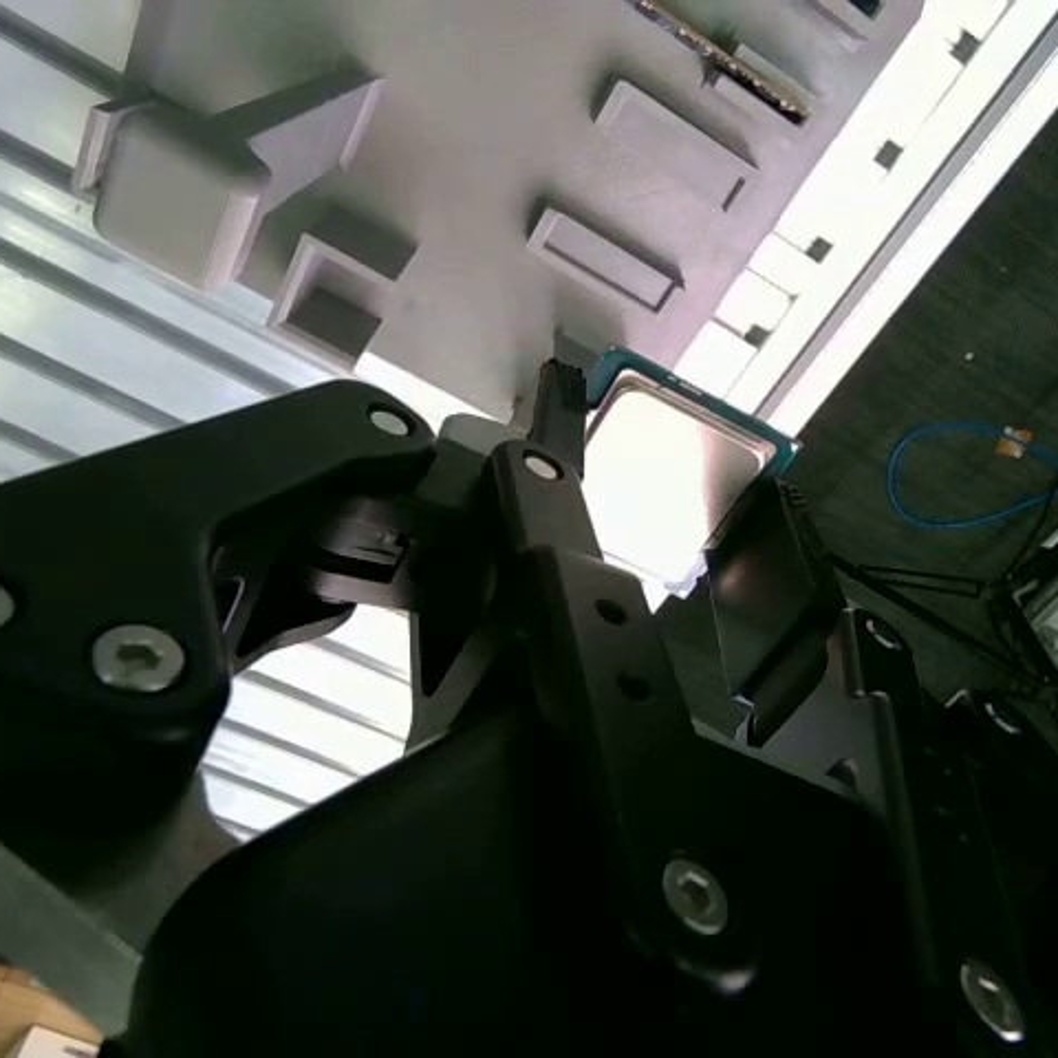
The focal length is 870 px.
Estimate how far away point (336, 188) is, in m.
0.31
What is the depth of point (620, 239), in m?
0.32
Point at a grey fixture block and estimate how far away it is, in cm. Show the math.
Position in the image: (704, 166)
Endpoints: (605, 101), (739, 190)
Size in pixels = √((739 − 605)² + (190 − 101)²) = 161 px
Physical size ≈ 5.5 cm
Depth = focal length × physical size ÷ size in pixels = 870 × 5.5 ÷ 161 = 29.7 cm
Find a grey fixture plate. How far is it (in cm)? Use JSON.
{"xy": [483, 137], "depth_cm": 30.1}
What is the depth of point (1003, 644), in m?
1.30
